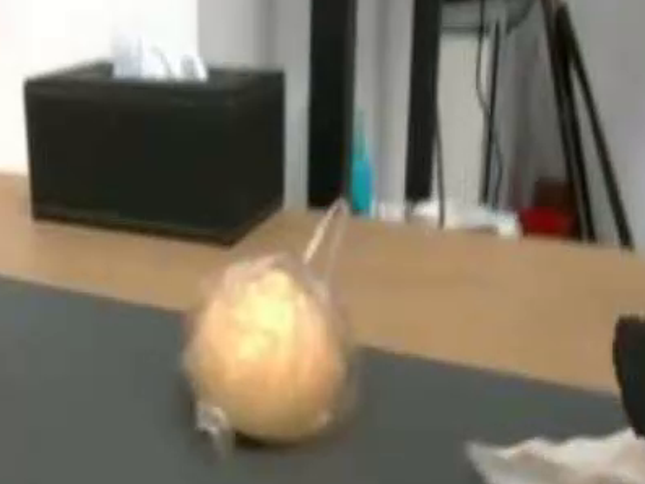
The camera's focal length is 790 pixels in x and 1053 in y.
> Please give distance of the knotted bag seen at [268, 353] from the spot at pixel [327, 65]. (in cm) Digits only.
53.7
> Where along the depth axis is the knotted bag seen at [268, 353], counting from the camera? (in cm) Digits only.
37.1
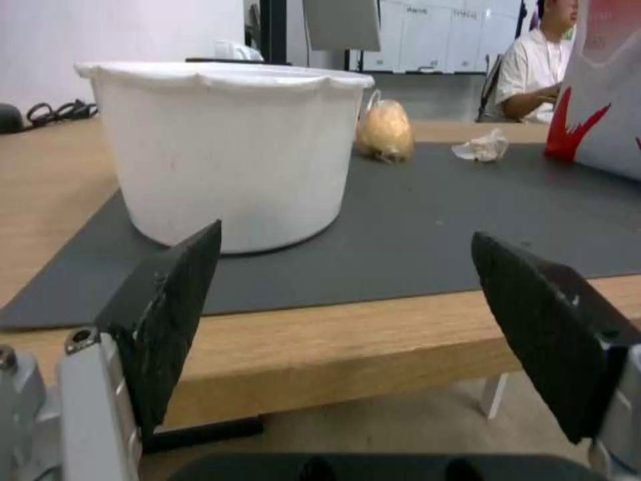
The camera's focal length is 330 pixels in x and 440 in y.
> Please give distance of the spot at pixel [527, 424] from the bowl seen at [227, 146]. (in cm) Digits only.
135.2
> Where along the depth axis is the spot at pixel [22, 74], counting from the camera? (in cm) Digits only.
64.0
